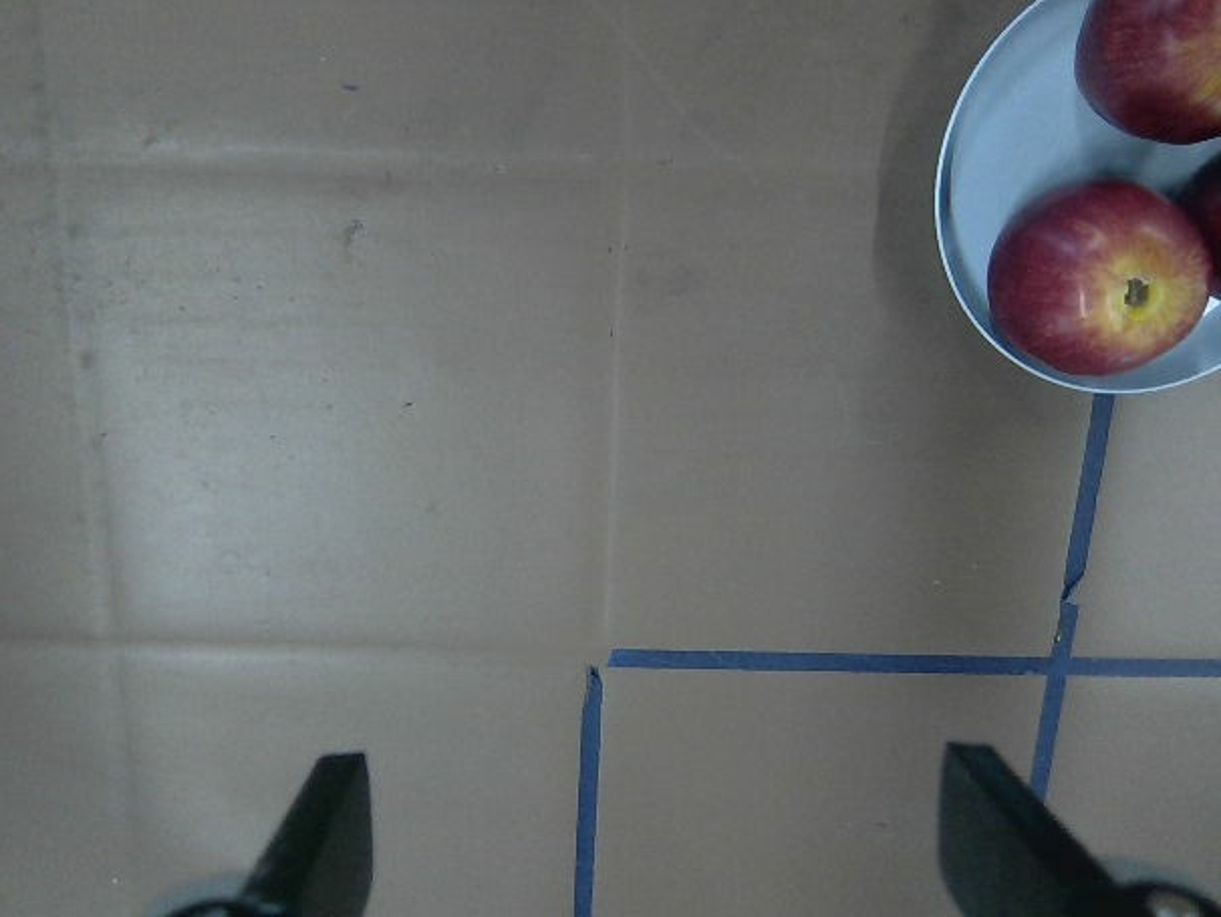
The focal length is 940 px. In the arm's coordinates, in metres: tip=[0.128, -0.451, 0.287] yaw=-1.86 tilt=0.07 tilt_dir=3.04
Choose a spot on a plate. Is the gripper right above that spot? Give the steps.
Plate: pixel (1026, 136)
Going straight down, the gripper lands at: (601, 451)
Error right in the image ~ 0.187 m
Error up in the image ~ 0.138 m
Image right, in the arm's axes = (cos(yaw), sin(yaw)) = (cos(-1.86), sin(-1.86)) = (-0.285, -0.958)
Image up, in the arm's axes = (-sin(yaw), cos(yaw)) = (0.958, -0.285)
Move = error right * image right + error up * image up = 0.187 * (-0.285, -0.958) + 0.138 * (0.958, -0.285) = (0.079, -0.218) m
Goal = tip + move = (0.128, -0.451) + (0.079, -0.218) = (0.207, -0.669) m
Length of the move = sqrt(0.079**2 + (-0.218)**2) = 0.232 m
Lined up (within 0.02 m)? 0.232 >= 0.02, so no
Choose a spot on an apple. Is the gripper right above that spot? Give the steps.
Apple: pixel (1103, 263)
Going straight down, the gripper lands at: (601, 451)
Error right in the image ~ 0.192 m
Error up in the image ~ 0.083 m
Image right, in the arm's axes = (cos(yaw), sin(yaw)) = (cos(-1.86), sin(-1.86)) = (-0.285, -0.958)
Image up, in the arm's axes = (-sin(yaw), cos(yaw)) = (0.958, -0.285)
Move = error right * image right + error up * image up = 0.192 * (-0.285, -0.958) + 0.083 * (0.958, -0.285) = (0.025, -0.208) m
Goal = tip + move = (0.128, -0.451) + (0.025, -0.208) = (0.153, -0.659) m
Length of the move = sqrt(0.025**2 + (-0.208)**2) = 0.209 m
Lined up (within 0.02 m)? 0.209 >= 0.02, so no
